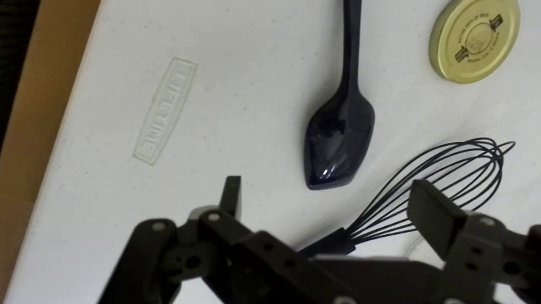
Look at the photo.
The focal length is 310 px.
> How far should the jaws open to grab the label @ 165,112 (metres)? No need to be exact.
0.02
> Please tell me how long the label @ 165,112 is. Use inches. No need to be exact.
3
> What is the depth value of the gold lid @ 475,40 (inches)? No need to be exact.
9
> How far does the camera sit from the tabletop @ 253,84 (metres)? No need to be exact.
0.21
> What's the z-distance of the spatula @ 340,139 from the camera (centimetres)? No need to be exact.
23
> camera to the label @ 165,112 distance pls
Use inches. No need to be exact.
8
